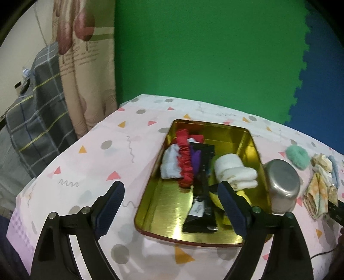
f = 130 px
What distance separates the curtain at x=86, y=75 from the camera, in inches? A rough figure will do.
13 in
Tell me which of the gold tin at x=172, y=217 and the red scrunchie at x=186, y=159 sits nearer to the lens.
The gold tin
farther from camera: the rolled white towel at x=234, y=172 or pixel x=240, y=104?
Pixel x=240, y=104
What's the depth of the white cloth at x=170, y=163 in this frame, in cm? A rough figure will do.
23 cm
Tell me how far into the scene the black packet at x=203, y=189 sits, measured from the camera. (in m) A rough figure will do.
0.18 m
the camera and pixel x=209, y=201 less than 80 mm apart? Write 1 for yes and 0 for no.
0
